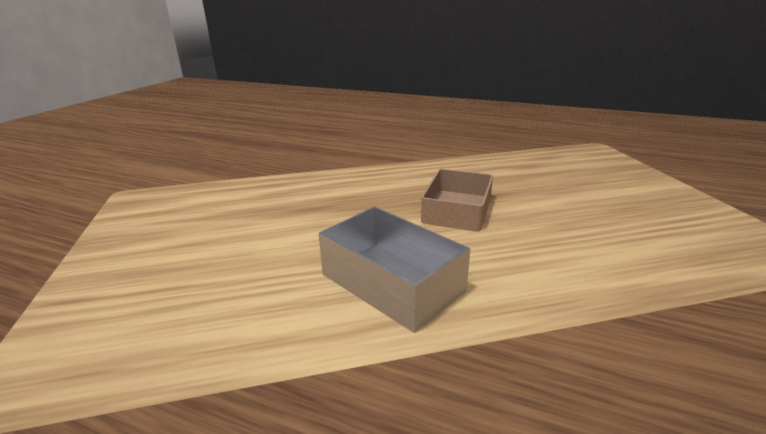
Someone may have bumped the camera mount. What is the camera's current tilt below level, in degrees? 29
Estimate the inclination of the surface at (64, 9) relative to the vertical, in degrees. 0
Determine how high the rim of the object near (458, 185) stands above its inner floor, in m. 0.021
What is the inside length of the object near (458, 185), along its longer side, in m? 0.062
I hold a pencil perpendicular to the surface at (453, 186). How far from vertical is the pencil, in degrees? 89
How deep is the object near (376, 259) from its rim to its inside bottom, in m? 0.032
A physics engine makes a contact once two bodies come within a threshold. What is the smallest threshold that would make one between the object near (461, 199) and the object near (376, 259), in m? 0.050
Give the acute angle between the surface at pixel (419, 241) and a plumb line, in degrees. 0
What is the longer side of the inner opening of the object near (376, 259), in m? 0.079
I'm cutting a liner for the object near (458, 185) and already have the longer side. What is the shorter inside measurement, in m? 0.046
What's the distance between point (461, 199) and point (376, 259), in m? 0.120
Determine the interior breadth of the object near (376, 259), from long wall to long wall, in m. 0.048
